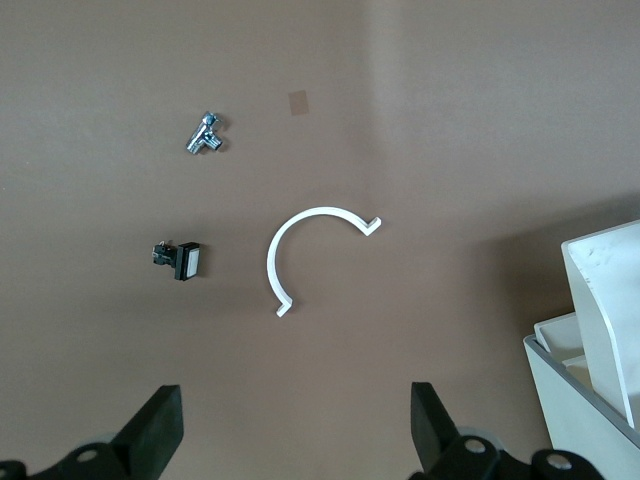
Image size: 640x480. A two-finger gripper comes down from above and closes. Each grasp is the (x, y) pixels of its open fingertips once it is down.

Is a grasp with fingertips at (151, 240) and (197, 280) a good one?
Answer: Yes

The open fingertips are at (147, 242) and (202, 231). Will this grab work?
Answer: No

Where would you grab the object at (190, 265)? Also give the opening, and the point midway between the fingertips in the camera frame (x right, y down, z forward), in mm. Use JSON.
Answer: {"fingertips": [[174, 281], [188, 231]], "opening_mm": 78, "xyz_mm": [-205, 18, 559]}

